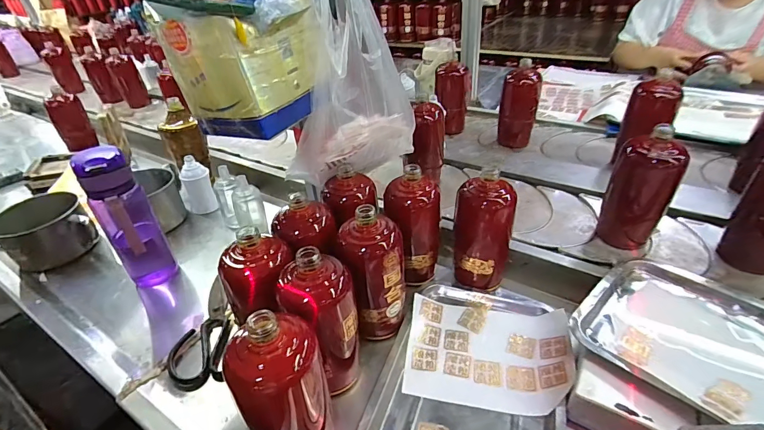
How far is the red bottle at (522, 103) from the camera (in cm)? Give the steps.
Edge pixels: (527, 58), (511, 148)
Actual size ≈ 21.9 cm
Size in pixels = √((527 − 511)² + (148 − 58)²) = 91 px
Focal length ≈ 380 px
Distance from the camera = focal length × actual size ÷ size in pixels = 380 × 21.9 ÷ 91 = 91.5 cm
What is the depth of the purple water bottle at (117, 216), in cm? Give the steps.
Edge pixels: (89, 148), (163, 283)
Actual size ≈ 23.5 cm
Size in pixels = √((163 − 89)² + (283 − 148)²) = 154 px
Distance from the camera = focal length × actual size ÷ size in pixels = 380 × 23.5 ÷ 154 = 58.0 cm
